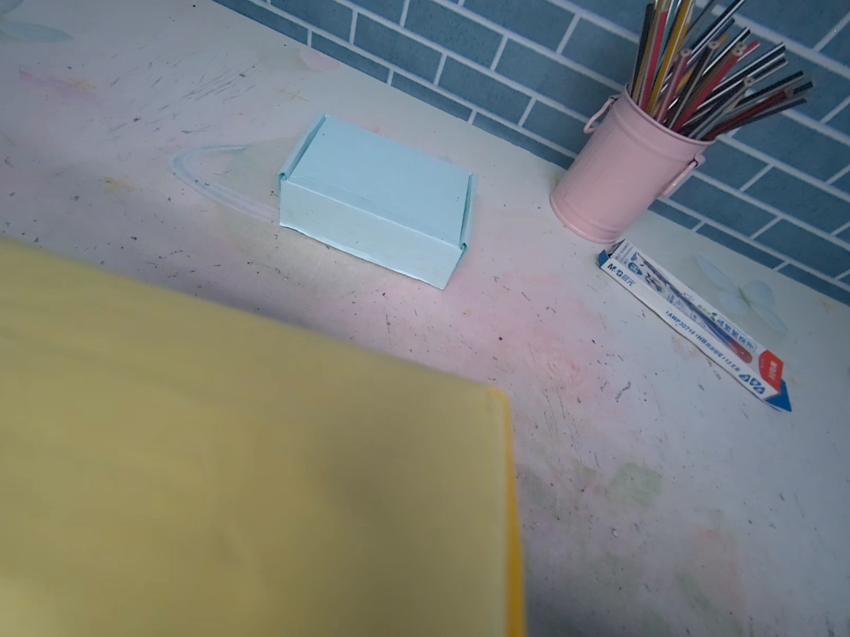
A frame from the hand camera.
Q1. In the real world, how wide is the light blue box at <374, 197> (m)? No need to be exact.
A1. 0.15m, roughly.

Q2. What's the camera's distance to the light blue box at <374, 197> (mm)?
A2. The camera is 288mm from the light blue box at <374, 197>.

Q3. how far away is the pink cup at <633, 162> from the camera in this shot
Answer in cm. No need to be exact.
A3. The pink cup at <633, 162> sits about 34cm away.

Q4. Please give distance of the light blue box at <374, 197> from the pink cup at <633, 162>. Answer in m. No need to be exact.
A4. Somewhere around 0.25m.

